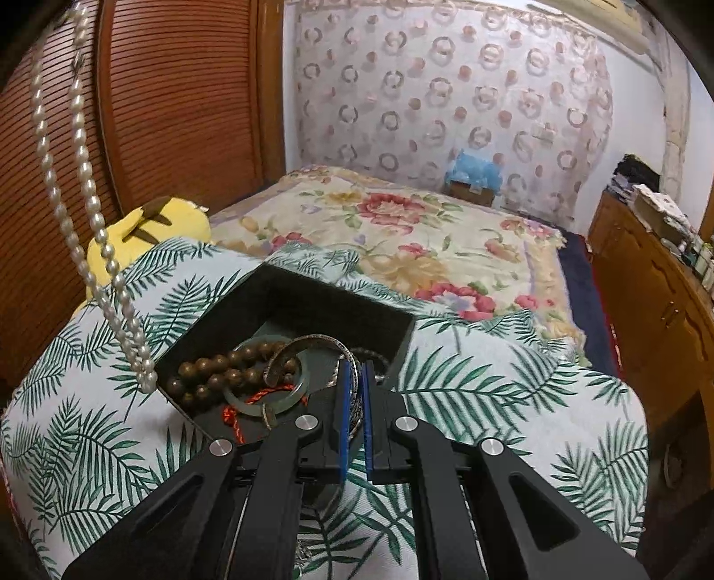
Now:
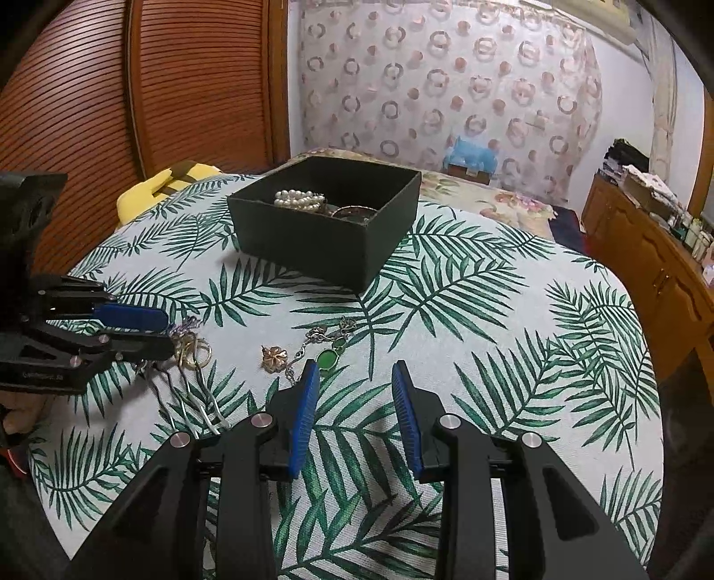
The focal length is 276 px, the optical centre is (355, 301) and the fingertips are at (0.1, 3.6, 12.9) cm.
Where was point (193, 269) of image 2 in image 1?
[139, 425]
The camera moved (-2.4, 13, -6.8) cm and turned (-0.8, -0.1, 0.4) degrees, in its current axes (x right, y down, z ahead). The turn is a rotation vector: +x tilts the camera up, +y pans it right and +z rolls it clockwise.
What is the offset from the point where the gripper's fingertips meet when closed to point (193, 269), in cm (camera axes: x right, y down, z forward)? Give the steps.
Same point in image 1: (139, 425)
Lens distortion: too large to triangulate
Depth ≈ 22.3 cm
Right of the camera ≈ -15.1 cm
Down from the camera ≈ -3.0 cm
From the fingertips = (right, down, depth) − fingertips = (-15.1, -3.0, 22.3) − (0.1, 3.6, 12.9) = (-15.2, -6.6, 9.4) cm
If I closed now, would that point be between the fingertips? no
